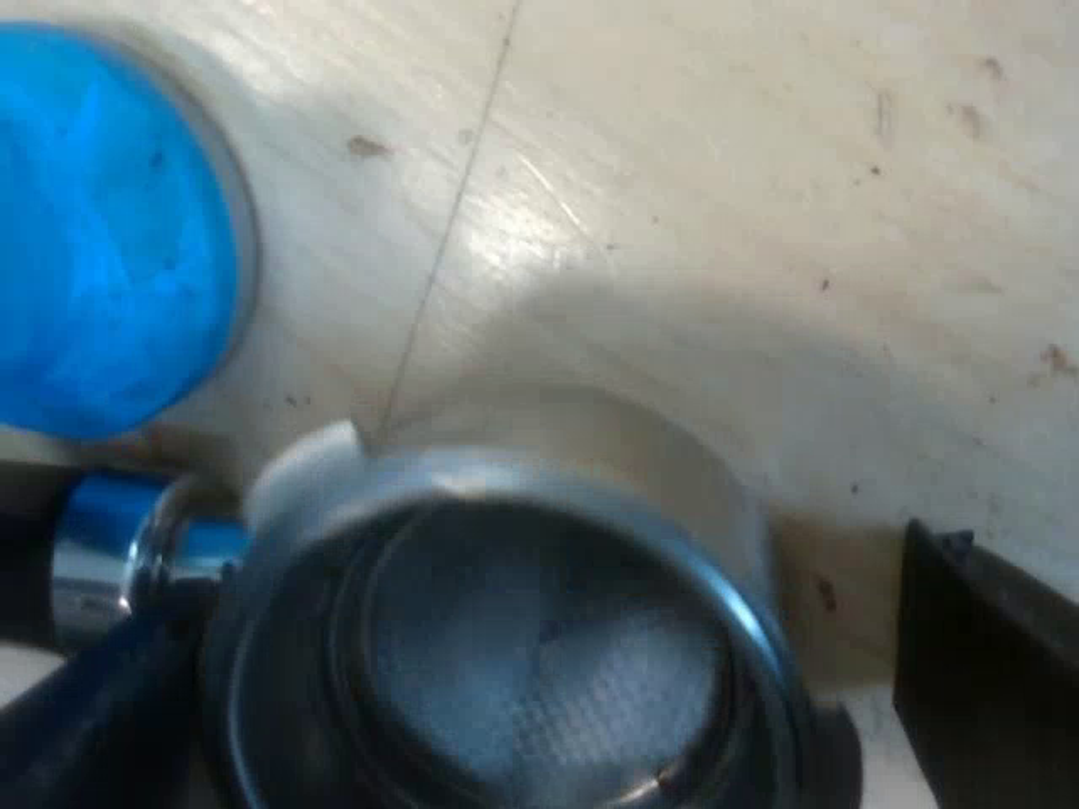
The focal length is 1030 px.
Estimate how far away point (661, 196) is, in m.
0.114
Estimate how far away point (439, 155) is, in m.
0.119
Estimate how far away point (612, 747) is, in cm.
12.0
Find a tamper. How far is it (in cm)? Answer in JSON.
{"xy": [101, 236], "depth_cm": 11.2}
